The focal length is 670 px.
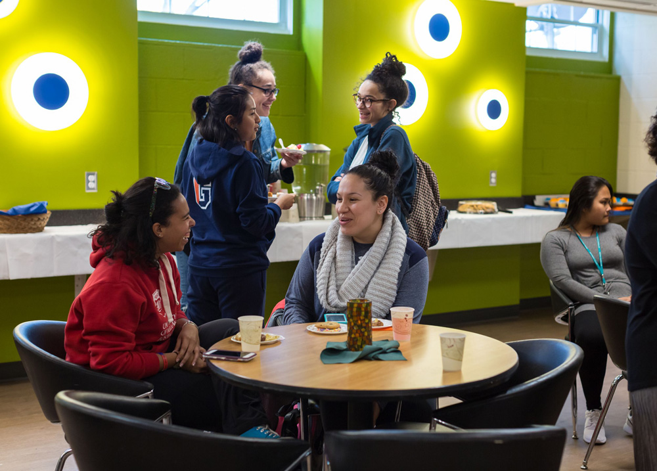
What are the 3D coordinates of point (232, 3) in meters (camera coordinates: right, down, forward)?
(-0.65, -1.58, 4.56)

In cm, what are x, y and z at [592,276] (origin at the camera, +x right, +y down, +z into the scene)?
(131, 21, 333)

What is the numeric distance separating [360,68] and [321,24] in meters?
0.40

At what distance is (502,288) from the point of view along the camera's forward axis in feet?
17.6

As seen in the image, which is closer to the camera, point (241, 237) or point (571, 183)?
point (241, 237)

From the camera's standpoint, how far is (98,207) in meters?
3.93

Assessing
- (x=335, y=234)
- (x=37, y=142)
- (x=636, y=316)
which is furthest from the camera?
(x=37, y=142)

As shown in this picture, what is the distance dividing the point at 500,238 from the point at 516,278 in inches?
29.7

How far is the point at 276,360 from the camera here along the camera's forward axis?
1.78 meters

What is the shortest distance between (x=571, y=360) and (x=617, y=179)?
4.86 meters

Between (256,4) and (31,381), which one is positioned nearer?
(31,381)

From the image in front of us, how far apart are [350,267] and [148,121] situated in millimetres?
2337

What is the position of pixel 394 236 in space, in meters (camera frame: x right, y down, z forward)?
(0.24, 0.00, 2.41)

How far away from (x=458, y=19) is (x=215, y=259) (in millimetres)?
3130

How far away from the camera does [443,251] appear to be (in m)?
5.10

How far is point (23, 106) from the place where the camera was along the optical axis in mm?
3670

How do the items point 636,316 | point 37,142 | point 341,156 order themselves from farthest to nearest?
point 341,156 → point 37,142 → point 636,316

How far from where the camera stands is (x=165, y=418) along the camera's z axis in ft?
5.71

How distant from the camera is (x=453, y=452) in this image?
1.27 metres

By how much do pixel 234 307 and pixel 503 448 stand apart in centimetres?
161

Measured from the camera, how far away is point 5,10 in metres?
3.58

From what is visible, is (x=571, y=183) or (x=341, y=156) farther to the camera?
(x=571, y=183)

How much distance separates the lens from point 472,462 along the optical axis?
1.28 meters
